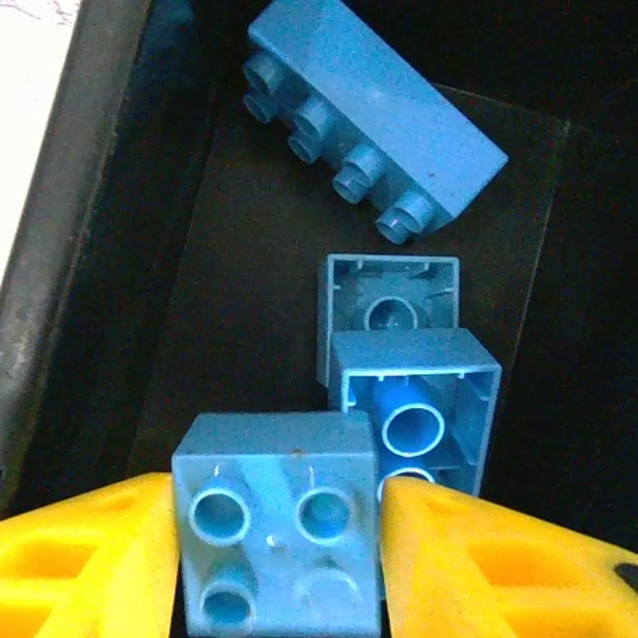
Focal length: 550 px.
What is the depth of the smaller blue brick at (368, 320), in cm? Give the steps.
Real span ≈ 3.3 cm
Edges: (319, 319), (458, 322)
Span in the image = sqrt((458 - 319)^2 + (322 - 319)^2) = 139 px
Depth = focal length * real span / span in the image = 550 * 3.3 / 139 = 13.1 cm
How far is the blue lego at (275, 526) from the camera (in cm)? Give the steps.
Real span ≈ 3.7 cm
Edges: (273, 414), (278, 637)
Span in the image = sqrt((278 - 273)^2 + (637 - 414)^2) = 223 px
Depth = focal length * real span / span in the image = 550 * 3.7 / 223 = 9.1 cm
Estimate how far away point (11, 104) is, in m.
0.153
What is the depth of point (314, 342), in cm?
15.1
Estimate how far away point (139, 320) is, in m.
0.121
